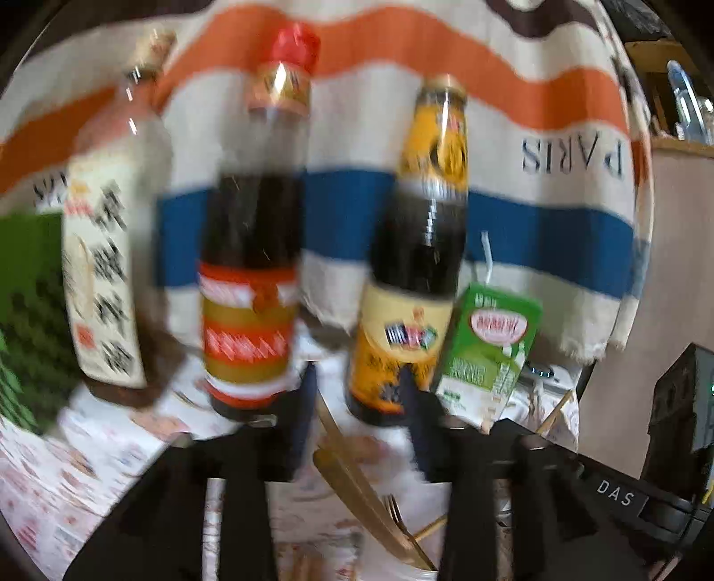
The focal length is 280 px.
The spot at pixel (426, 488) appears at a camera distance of 0.184 metres.
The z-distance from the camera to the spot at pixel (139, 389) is 0.131 metres.
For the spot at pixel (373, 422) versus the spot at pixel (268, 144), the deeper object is the spot at pixel (373, 422).
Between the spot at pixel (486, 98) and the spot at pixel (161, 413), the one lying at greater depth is the spot at pixel (486, 98).
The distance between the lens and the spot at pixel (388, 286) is 0.158 metres.
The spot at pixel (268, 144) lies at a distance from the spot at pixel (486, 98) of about 0.179 metres.
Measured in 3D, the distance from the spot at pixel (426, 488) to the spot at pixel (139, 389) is 0.230 metres.
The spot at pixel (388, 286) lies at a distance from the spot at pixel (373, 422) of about 0.097 metres.
